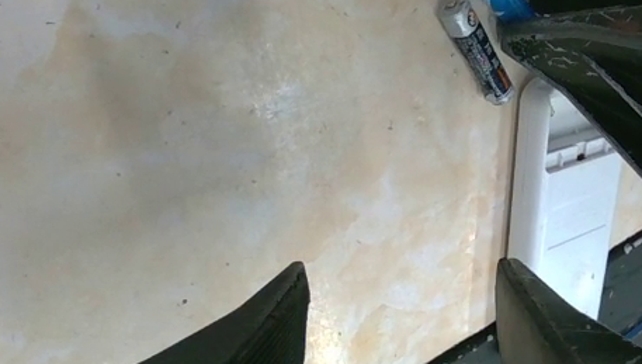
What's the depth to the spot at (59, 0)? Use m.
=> 0.142
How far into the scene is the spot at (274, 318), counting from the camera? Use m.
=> 0.106
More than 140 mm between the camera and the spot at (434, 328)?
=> Yes
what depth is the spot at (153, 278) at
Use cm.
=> 17.5
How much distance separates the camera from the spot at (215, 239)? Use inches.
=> 7.1
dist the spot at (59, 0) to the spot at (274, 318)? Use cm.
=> 8.8
